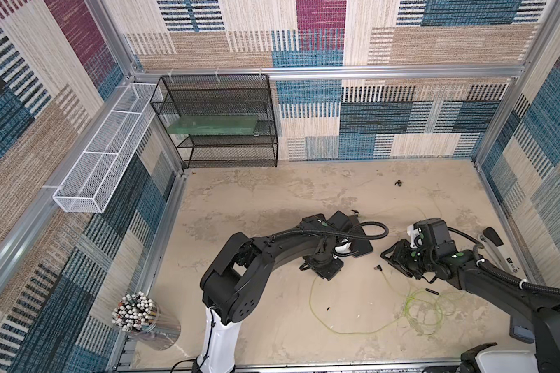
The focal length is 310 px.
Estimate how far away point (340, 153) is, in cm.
125.2
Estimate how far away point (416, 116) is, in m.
1.13
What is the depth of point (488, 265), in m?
0.60
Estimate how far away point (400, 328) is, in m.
0.84
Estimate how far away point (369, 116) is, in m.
1.13
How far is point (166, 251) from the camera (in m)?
1.00
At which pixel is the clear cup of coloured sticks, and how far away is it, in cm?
(136, 314), 68.3 cm
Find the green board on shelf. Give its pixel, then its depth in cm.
(177, 124), 103.1 cm
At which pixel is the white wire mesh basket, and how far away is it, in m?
(115, 153), 0.727 m
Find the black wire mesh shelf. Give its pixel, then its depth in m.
(219, 121), 1.083 m
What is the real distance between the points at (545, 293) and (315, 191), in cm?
76.8
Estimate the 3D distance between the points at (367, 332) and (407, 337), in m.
0.10
